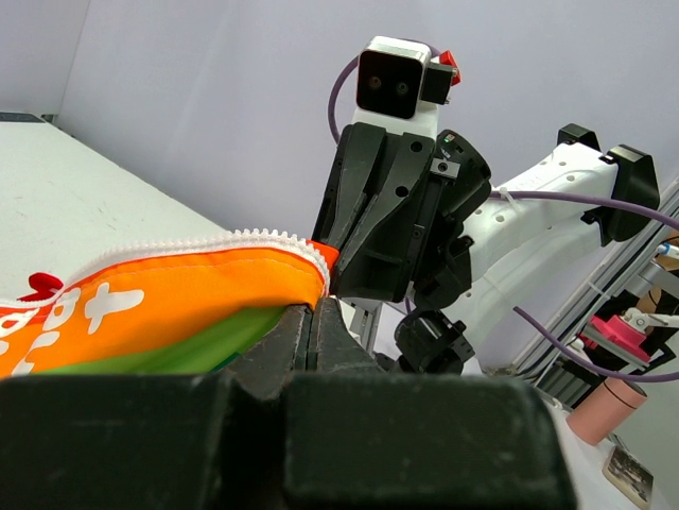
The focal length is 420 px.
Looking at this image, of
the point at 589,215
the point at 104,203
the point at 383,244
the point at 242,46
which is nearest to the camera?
the point at 383,244

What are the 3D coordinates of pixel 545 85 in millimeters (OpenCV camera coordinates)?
(344, -278, 662)

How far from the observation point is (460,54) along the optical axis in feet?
2.196

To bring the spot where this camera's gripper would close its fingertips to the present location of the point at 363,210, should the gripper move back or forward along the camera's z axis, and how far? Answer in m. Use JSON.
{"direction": "forward", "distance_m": 0.081}

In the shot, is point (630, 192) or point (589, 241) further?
point (589, 241)

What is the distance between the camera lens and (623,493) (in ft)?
2.195

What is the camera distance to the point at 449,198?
1.098 ft

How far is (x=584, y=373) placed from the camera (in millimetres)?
1012

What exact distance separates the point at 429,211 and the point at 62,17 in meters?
0.794

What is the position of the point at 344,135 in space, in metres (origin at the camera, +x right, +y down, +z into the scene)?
(0.008, -0.077, 0.259)

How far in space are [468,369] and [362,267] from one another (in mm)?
632

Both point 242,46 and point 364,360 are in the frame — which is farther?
point 242,46

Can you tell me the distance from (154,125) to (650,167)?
77.7 cm

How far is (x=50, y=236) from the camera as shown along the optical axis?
49.3cm

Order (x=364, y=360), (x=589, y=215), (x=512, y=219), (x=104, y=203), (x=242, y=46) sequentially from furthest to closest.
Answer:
1. (x=242, y=46)
2. (x=104, y=203)
3. (x=589, y=215)
4. (x=512, y=219)
5. (x=364, y=360)

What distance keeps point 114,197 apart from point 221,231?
0.586 ft

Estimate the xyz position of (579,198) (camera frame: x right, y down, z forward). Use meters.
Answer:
(0.243, -0.060, 0.404)

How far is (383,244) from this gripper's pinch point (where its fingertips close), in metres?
0.104

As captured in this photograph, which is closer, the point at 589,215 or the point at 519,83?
the point at 589,215

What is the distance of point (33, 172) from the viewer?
0.588 meters

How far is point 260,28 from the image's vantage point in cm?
70.9

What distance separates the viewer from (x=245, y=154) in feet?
2.549

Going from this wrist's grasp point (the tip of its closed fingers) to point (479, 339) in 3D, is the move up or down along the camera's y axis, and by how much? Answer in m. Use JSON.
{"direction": "down", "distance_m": 0.076}

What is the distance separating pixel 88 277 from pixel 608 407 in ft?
2.848

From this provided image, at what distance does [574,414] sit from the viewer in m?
0.785

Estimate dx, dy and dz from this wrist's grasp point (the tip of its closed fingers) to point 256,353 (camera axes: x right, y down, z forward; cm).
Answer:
(-1.2, 0.4, -5.6)

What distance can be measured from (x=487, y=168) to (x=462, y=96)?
0.414 metres
